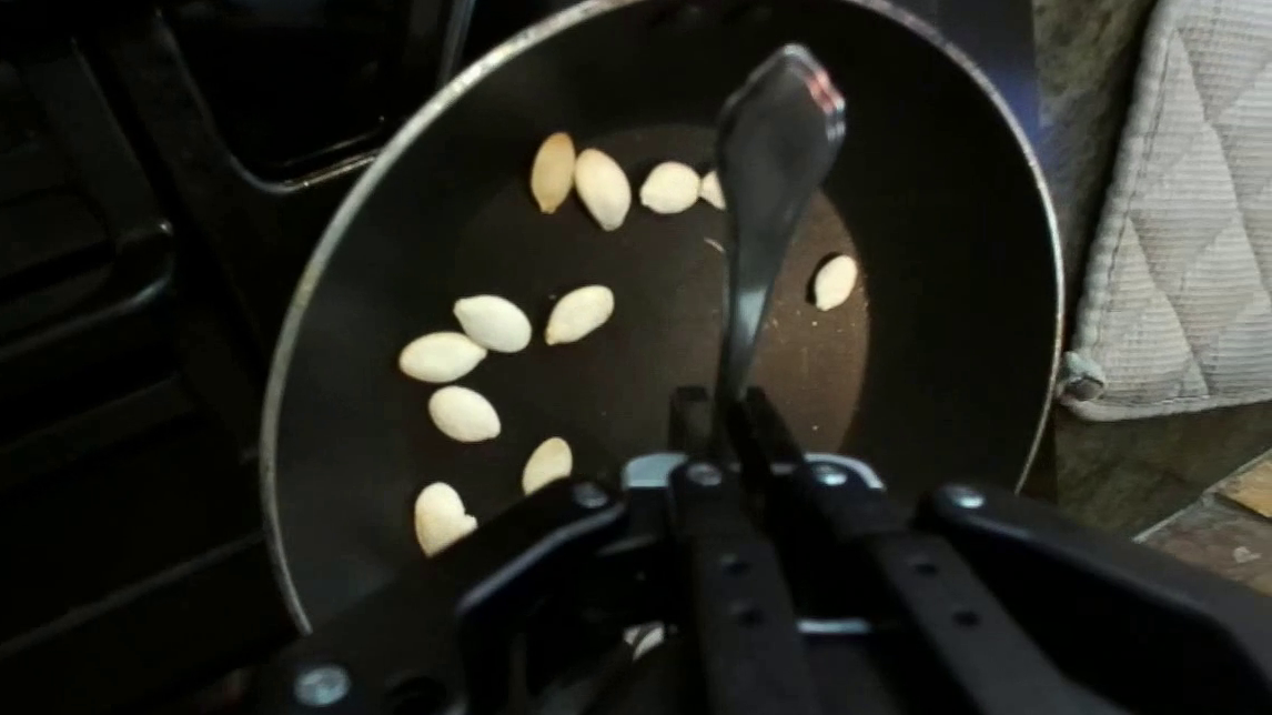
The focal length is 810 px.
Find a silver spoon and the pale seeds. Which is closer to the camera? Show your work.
Silver spoon: at (757, 234), depth ≈ 14.8 cm
Pale seeds: at (493, 323), depth ≈ 19.9 cm
Compare the depths: 14.8 < 19.9
Closer to the camera: silver spoon
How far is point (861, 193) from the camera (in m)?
0.22
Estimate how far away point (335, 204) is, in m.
0.21
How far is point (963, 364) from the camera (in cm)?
23.4
